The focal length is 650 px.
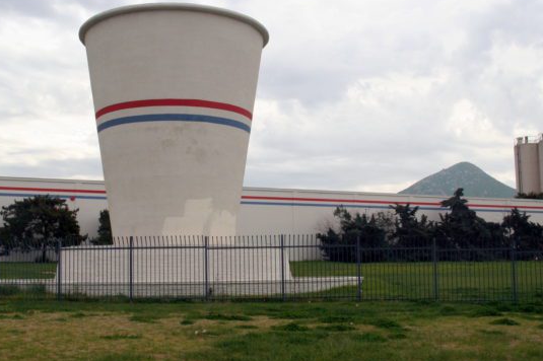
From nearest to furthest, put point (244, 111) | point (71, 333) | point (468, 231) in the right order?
point (71, 333)
point (244, 111)
point (468, 231)

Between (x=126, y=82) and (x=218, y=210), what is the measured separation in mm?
4613

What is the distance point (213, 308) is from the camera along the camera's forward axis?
50.6 ft

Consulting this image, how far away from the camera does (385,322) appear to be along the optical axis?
1234cm

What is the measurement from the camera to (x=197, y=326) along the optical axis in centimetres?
1239

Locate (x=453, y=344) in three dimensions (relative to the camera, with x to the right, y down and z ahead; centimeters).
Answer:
(279, 252, 1020)

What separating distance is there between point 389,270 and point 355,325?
18.4 metres

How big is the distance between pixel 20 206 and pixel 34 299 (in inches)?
709

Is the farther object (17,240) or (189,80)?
(17,240)

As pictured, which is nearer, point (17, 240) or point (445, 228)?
point (17, 240)

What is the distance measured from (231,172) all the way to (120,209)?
352 cm

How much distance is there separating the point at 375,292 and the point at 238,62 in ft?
25.9

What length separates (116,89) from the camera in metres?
19.2

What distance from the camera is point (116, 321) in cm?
1316

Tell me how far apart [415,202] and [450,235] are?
4.08 meters

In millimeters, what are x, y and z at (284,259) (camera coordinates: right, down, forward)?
(376, 2272, 18910)

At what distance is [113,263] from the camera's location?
18.3 meters

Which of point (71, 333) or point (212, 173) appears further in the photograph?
point (212, 173)

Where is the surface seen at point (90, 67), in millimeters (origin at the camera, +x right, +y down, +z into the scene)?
(-5631, -3530, 20206)

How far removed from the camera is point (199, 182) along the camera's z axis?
18.7m

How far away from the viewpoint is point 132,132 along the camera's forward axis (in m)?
18.8

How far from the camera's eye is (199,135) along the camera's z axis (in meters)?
18.7

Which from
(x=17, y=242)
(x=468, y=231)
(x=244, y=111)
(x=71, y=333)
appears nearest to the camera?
(x=71, y=333)
